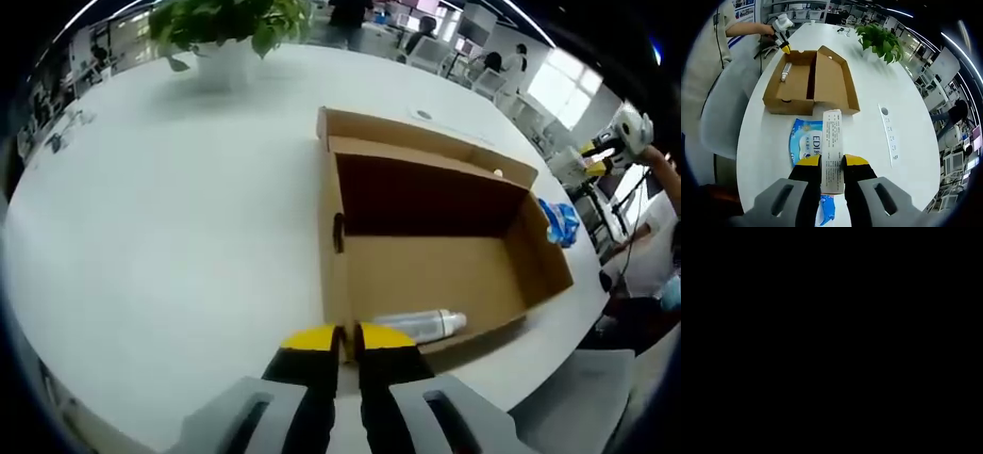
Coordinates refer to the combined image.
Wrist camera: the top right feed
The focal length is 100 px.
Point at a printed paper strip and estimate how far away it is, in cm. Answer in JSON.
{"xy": [832, 142], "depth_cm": 12.3}
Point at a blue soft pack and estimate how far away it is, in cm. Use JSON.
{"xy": [807, 146], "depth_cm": 24.8}
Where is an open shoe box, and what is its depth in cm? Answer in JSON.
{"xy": [808, 80], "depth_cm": 40.6}
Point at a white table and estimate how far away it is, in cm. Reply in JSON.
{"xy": [869, 118], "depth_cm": 37.7}
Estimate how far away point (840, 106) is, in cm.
27.7
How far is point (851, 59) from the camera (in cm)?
58.1
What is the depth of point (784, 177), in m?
0.217
